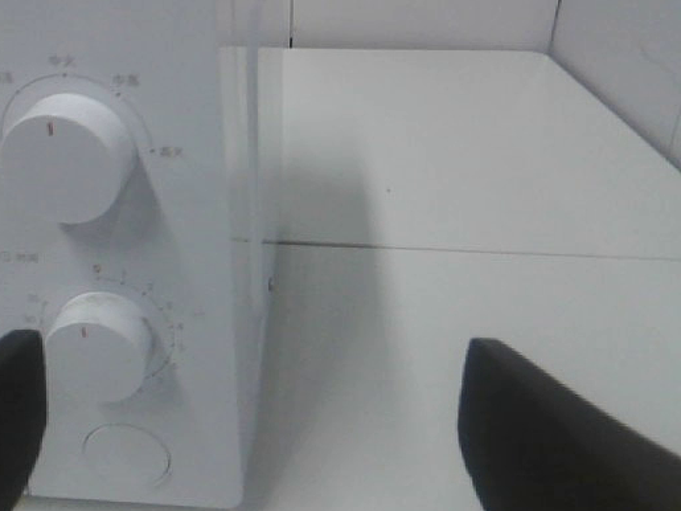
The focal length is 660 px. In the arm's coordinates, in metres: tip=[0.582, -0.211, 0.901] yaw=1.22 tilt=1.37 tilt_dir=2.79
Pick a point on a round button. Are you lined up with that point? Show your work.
Round button: pixel (68, 155)
Going straight down, the gripper lands: below the image
Offset right in the image ≈ -0.053 m
Offset up in the image ≈ 0.085 m
Image right, in the arm's axes = (cos(yaw), sin(yaw)) = (cos(1.22), sin(1.22)) = (0.344, 0.939)
Image up, in the arm's axes = (-sin(yaw), cos(yaw)) = (-0.939, 0.344)
Move = offset right * image right + offset up * image up = -0.053 * (0.344, 0.939) + 0.085 * (-0.939, 0.344) = (-0.098, -0.021) m
Target = tip + move = (0.582, -0.211) + (-0.098, -0.021) = (0.484, -0.232) m
Length of the move = sqrt((-0.098)^2 + (-0.021)^2) = 0.100 m
Lined up (within 0.02 m)? 0.100 >= 0.02, so no
